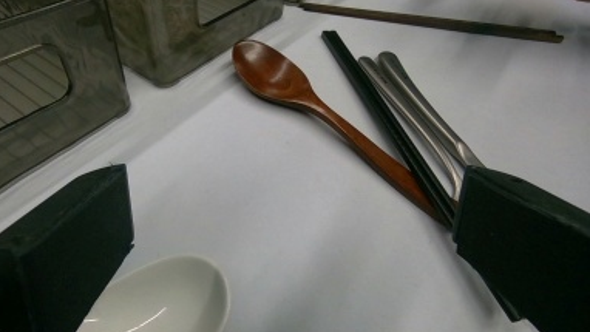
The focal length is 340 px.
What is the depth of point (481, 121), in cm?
23.4
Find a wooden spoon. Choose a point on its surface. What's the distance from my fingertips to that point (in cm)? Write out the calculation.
Where the fingertips would meet: at (291, 176), depth: about 11.4 cm
Wooden spoon: at (275, 79), depth: about 22.5 cm
Forward = object depth - fingertip depth = 22.5 - 11.4 = 11.1 cm
Right of the fingertips: about -0.1 cm
Down from the fingertips: about -5.8 cm
Straight-line distance = sqrt(forward^2 + right^2 + down^2) = sqrt(11.1^2 + (-0.1)^2 + (-5.8)^2) = 12.5 cm
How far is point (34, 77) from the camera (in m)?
0.224
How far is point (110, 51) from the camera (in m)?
0.179
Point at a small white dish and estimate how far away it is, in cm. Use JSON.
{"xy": [166, 303], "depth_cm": 13.7}
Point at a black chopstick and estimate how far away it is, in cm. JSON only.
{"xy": [372, 99], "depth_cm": 23.1}
